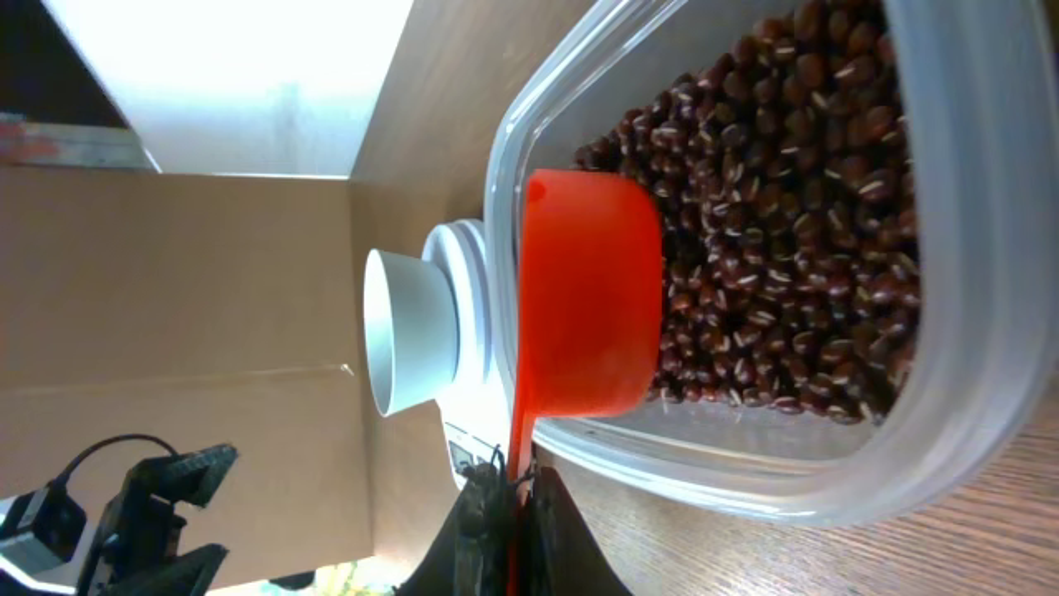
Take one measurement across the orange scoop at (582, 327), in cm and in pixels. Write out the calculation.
True span ≈ 2.7 cm
Edge pixels: (520, 324), (658, 332)
Span in pixels = √((658 - 520)² + (332 - 324)²) = 138 px
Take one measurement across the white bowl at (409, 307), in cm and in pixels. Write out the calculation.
True span ≈ 9.9 cm
Edge pixels: (411, 259), (411, 406)
Span in pixels = 406 - 259 = 147 px
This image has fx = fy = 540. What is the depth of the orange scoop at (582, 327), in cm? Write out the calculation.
Distance = focal length · true span / span in pixels = 540 · 2.7 / 138 = 10.6 cm
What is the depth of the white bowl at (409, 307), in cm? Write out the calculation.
Distance = focal length · true span / span in pixels = 540 · 9.9 / 147 = 36.4 cm
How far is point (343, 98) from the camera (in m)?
0.831
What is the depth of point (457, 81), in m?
0.474
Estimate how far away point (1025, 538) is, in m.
0.120
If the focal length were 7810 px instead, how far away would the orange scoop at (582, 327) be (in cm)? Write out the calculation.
Distance = focal length · true span / span in pixels = 7810 · 2.7 / 138 = 152.8 cm
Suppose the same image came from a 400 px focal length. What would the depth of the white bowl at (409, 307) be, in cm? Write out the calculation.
Distance = focal length · true span / span in pixels = 400 · 9.9 / 147 = 26.9 cm
